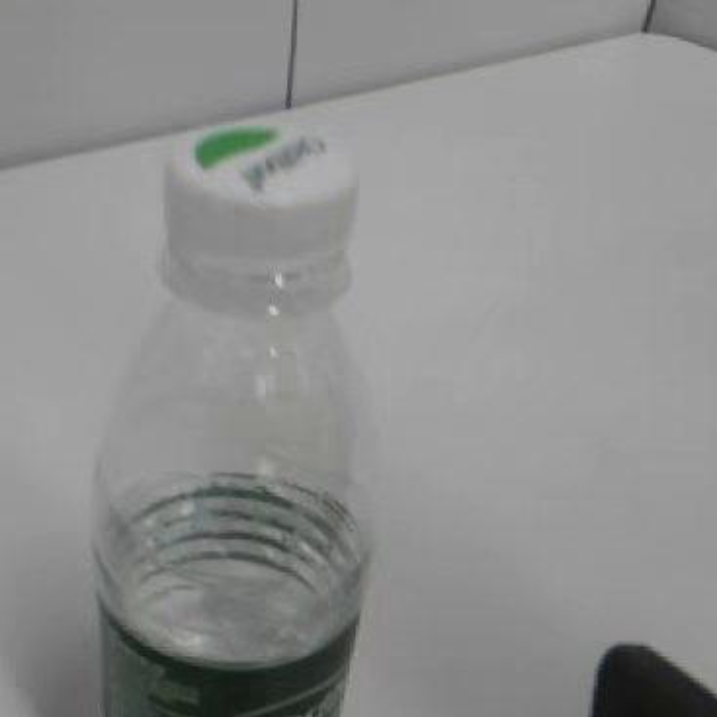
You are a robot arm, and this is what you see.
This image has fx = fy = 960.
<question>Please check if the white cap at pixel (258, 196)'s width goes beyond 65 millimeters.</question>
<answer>Nope.</answer>
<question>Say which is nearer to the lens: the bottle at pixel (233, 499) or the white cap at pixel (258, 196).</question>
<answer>The white cap.</answer>
